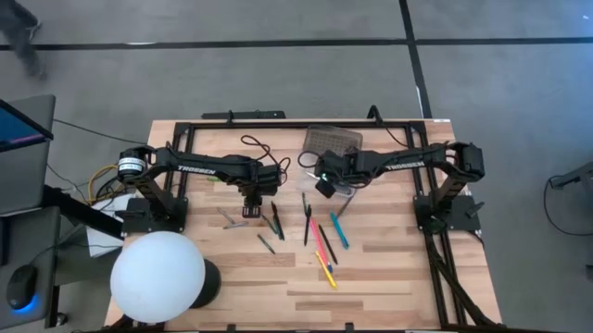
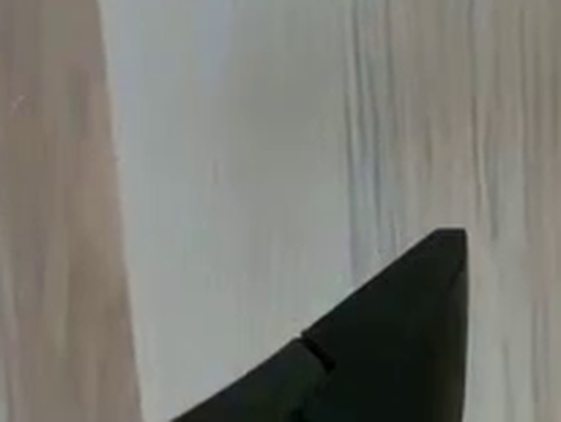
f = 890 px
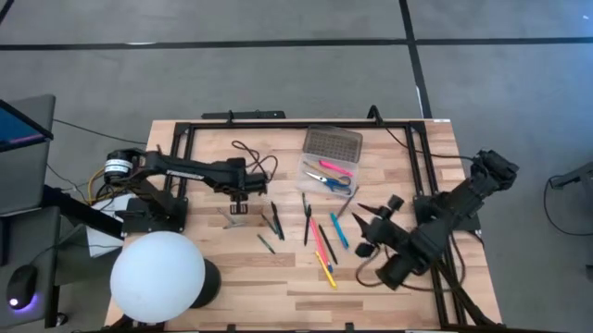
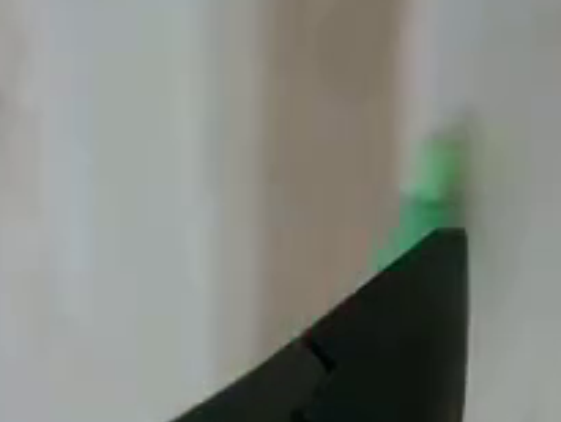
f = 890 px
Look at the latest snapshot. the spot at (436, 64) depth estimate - 15.0 cm
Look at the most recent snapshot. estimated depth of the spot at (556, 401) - 16.5 cm
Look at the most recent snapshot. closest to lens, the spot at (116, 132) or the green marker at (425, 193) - The green marker at (425, 193)
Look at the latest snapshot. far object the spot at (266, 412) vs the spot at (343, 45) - The spot at (343, 45)
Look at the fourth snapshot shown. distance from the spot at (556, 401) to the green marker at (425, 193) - 4.7 cm
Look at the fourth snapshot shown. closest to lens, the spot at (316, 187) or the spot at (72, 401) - The spot at (316, 187)
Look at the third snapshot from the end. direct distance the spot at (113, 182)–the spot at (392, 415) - 11.7 cm
